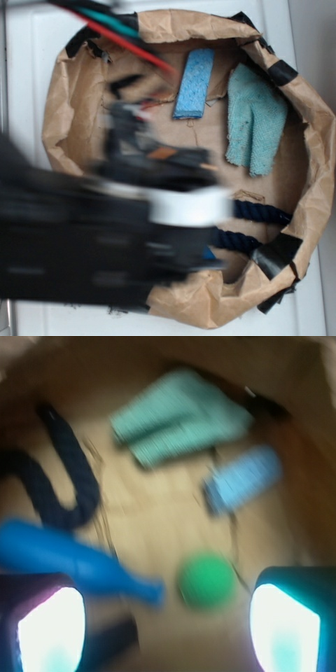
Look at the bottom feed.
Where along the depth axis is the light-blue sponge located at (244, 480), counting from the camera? 19 centimeters
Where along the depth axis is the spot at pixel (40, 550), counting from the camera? 14 centimeters
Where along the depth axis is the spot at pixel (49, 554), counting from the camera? 14 centimeters
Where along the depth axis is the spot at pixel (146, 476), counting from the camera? 18 centimeters
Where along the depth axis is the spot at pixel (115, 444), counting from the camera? 18 centimeters
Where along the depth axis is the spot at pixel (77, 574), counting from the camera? 14 centimeters
